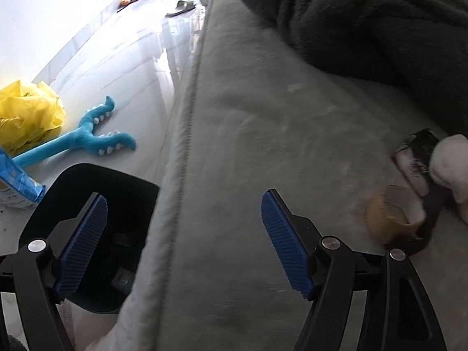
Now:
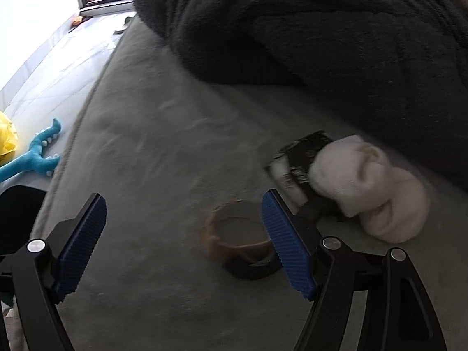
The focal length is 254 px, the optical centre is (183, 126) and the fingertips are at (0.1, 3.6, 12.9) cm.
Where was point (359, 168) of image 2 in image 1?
out of view
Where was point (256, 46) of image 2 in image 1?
[373, 43]
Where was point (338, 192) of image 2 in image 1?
[458, 181]
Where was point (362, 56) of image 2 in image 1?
[459, 66]
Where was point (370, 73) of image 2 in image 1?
[463, 82]
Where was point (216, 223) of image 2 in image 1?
[382, 205]
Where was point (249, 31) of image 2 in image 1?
[373, 27]
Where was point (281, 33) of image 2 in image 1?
[403, 34]
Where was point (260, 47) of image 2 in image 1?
[375, 44]
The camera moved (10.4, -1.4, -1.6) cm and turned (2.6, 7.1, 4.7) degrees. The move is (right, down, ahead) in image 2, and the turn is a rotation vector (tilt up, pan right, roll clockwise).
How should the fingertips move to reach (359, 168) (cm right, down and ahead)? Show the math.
Match in image 1: out of view, so can't triangulate
Depth ~ 13.6 cm
Right of the camera ~ 11.7 cm
Down from the camera ~ 2.8 cm
From the fingertips = (right, down, depth) - fingertips = (11.7, 2.8, 13.6) - (0.1, 3.6, 12.9) = (11.6, -0.8, 0.7) cm
Between the fingers? no
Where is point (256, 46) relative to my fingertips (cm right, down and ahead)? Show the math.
Match in image 1: (373, 43)
Lens distortion: too large to triangulate
Depth ~ 27.0 cm
Right of the camera ~ 8.4 cm
Down from the camera ~ -9.1 cm
From the fingertips = (right, down, depth) - fingertips = (8.4, -9.1, 27.0) - (0.1, 3.6, 12.9) = (8.3, -12.7, 14.1) cm
Between the fingers? no
